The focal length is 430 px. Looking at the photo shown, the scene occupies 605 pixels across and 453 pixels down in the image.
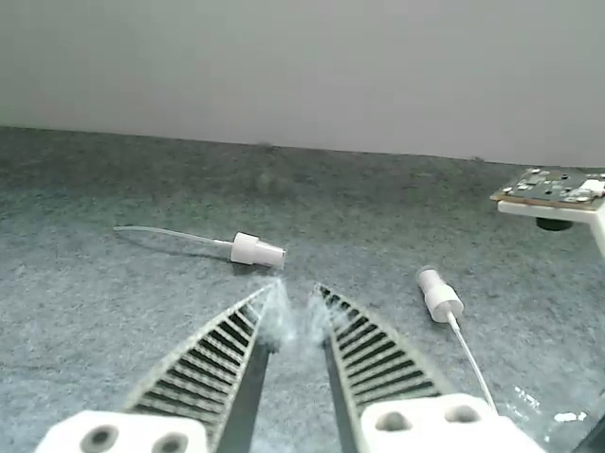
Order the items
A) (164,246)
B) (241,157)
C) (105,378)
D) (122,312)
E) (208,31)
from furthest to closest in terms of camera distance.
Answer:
(241,157), (208,31), (164,246), (122,312), (105,378)

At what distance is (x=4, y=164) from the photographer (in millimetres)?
426

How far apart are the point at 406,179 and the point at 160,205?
0.820 ft

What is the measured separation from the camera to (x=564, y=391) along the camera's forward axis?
27.1 centimetres

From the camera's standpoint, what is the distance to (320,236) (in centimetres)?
37.3

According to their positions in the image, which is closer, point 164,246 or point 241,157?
point 164,246

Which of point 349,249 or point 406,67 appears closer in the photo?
point 349,249

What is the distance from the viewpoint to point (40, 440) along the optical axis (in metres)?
0.227

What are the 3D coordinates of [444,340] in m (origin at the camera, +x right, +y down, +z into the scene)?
(0.098, 0.079, 0.295)

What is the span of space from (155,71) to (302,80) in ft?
0.502

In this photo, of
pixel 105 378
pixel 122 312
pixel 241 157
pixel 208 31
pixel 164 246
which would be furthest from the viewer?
pixel 241 157

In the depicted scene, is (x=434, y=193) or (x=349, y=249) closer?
(x=349, y=249)

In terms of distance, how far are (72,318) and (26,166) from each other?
0.719 ft

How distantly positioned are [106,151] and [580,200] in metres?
0.437

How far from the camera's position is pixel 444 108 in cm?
46.3

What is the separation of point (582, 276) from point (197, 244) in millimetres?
321

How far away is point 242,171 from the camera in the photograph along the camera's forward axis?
44.6cm

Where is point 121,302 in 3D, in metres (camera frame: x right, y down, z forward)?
(-0.127, 0.054, 0.302)

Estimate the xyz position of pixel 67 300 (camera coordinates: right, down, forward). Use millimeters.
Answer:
(-164, 52, 300)

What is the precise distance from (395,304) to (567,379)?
0.117 metres

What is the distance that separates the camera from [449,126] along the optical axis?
1.561 feet

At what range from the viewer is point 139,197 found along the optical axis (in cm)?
39.8

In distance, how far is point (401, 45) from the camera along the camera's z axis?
1.392 feet
